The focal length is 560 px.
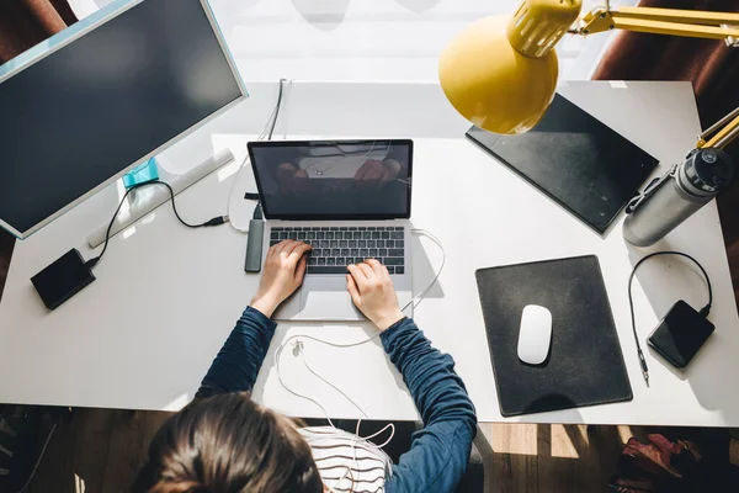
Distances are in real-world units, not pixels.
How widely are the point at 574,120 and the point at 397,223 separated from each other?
0.46 m

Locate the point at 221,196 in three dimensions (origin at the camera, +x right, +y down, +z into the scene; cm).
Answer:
(-32, -11, 120)

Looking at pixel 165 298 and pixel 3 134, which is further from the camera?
pixel 165 298

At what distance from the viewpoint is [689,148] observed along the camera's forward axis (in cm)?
118

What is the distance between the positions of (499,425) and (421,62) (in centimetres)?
104

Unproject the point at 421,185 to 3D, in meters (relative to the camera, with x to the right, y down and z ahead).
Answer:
(0.11, -0.13, 1.17)

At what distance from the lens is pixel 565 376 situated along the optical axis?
101cm

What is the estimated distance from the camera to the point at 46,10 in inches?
47.9

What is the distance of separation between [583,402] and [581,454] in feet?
2.22

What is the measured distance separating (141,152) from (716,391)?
115cm

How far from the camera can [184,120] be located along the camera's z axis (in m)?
1.11

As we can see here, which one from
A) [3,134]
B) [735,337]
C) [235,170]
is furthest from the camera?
[235,170]

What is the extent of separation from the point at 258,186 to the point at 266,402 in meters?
0.40

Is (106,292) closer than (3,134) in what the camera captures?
No

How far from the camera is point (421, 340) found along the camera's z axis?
3.32 ft

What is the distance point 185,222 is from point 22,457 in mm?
871

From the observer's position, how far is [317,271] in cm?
110

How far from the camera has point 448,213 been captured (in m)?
1.15

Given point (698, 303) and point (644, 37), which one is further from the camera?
point (644, 37)

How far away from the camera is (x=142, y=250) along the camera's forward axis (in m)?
1.16

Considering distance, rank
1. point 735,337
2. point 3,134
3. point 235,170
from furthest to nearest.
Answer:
1. point 235,170
2. point 735,337
3. point 3,134

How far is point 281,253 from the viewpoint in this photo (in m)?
1.09

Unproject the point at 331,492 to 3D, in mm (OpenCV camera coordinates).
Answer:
(-59, 387, 881)
